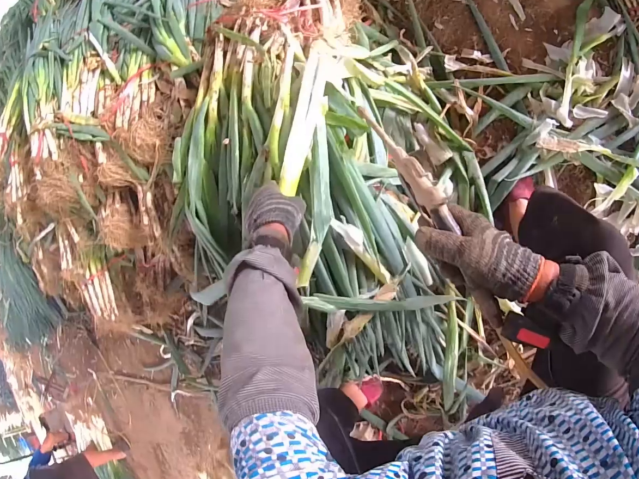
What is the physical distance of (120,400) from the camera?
1.34 m

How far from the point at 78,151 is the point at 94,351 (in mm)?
1189

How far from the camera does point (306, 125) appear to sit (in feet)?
1.82

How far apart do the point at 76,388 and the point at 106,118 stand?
1.72 metres

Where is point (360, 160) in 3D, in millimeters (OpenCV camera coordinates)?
(76, -148, 612)

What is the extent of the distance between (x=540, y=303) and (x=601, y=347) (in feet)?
0.29

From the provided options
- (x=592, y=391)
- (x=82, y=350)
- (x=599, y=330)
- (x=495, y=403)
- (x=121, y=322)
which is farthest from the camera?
(x=82, y=350)

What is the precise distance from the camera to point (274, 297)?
0.38 meters

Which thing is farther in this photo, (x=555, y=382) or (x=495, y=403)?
(x=495, y=403)

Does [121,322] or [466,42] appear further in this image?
[121,322]

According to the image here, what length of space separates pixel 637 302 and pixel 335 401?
62.9 cm

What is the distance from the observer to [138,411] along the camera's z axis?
1284 millimetres

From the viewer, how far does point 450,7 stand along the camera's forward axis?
71.8 centimetres

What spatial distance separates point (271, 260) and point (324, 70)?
371 millimetres

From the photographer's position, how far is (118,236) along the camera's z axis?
0.89m

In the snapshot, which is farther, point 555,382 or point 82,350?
point 82,350

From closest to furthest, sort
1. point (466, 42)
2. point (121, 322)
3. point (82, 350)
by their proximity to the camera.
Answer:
1. point (466, 42)
2. point (121, 322)
3. point (82, 350)

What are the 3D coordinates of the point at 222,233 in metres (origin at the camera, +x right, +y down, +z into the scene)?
(-0.220, -0.014, 0.737)

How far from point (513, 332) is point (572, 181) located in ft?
1.90

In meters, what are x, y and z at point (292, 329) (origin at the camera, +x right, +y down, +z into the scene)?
(-0.032, 0.105, 0.379)

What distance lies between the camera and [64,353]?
158.3cm

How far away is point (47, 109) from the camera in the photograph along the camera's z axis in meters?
0.73

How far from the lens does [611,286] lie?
0.763 feet
